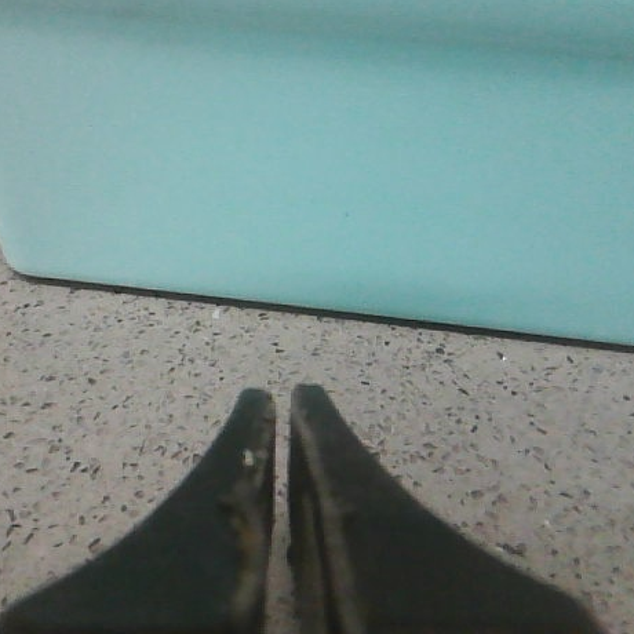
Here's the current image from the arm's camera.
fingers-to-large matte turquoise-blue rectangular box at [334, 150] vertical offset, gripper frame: up: 0.040 m
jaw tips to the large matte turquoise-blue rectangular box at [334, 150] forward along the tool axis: 0.079 m
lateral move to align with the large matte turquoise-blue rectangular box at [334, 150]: right: 0.015 m
